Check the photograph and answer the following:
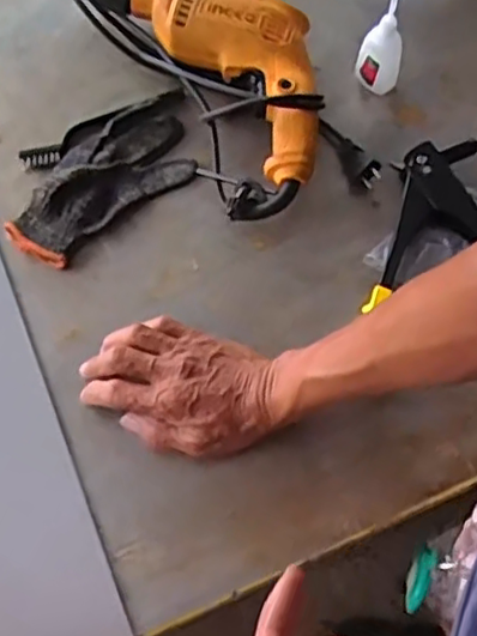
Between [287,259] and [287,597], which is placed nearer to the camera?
[287,597]

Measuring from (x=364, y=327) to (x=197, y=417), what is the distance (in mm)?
154

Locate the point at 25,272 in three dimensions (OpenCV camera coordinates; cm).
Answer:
(-17.9, -3.9, 66.4)

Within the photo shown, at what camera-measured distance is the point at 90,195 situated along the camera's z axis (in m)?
0.685

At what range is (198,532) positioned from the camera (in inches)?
22.80

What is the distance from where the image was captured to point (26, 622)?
1.822 feet

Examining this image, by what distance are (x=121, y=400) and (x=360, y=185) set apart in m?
0.294

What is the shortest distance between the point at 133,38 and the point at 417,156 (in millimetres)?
292

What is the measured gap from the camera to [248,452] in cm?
60.7

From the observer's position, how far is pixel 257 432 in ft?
1.931

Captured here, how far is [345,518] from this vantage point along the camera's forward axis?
23.06 inches

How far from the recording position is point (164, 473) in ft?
1.970

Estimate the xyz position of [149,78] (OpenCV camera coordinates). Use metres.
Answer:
(-0.085, -0.229, 0.740)

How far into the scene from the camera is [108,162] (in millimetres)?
693

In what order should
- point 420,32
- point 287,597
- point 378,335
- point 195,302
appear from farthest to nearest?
1. point 420,32
2. point 195,302
3. point 378,335
4. point 287,597

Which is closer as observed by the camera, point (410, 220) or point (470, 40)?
point (410, 220)

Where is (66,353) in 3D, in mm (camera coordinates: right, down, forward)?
(-139, 29, 639)

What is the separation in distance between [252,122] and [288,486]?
0.342 meters

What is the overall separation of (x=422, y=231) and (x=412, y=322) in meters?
0.239

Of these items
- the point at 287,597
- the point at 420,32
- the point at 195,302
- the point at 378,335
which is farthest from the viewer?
the point at 420,32

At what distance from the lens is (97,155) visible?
0.694 m

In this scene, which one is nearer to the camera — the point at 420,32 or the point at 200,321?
the point at 200,321

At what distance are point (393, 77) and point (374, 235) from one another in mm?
175
